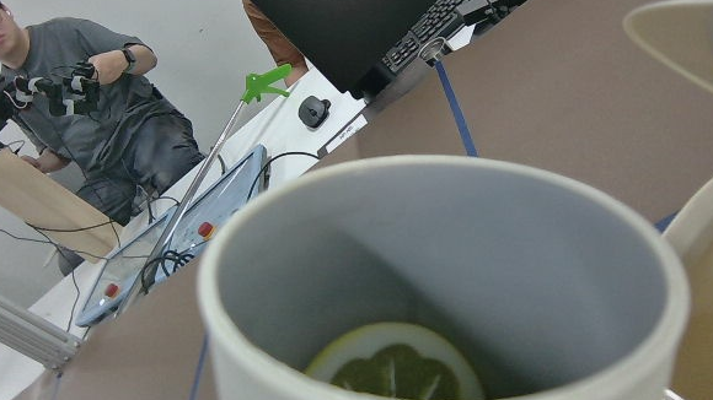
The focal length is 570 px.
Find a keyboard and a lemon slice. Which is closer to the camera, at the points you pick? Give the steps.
Keyboard: at (440, 21), depth ≈ 106.4 cm
Lemon slice: at (398, 361), depth ≈ 13.7 cm
Compare the depths: 13.7 < 106.4
Answer: lemon slice
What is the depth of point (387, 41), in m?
0.823
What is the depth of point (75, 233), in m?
1.603
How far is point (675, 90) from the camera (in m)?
0.443
